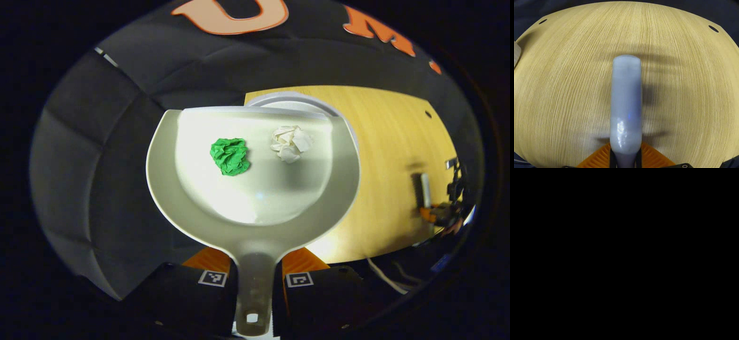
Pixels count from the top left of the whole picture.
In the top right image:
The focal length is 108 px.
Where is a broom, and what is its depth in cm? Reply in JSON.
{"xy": [626, 106], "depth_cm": 10.9}
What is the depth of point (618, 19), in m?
0.225
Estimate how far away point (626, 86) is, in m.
0.112
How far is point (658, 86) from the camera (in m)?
0.164
